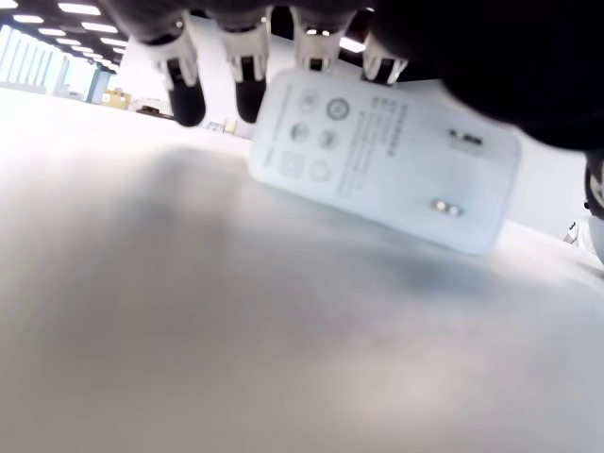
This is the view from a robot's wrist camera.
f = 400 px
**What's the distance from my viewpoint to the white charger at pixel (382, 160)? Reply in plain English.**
The depth at the white charger at pixel (382, 160) is 80 mm.

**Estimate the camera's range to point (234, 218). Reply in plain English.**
The image puts point (234, 218) at a depth of 62 mm.

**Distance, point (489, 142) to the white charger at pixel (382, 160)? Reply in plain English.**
The distance separating point (489, 142) and the white charger at pixel (382, 160) is roughly 23 mm.

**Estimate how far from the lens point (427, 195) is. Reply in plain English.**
In camera coordinates, point (427, 195) has a depth of 78 mm.

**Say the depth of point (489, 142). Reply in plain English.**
From where the picture was taken, point (489, 142) is about 71 mm away.

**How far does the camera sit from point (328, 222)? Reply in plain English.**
Point (328, 222) has a depth from the camera of 75 mm.

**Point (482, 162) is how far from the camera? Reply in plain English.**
The distance from the camera to point (482, 162) is 72 mm.

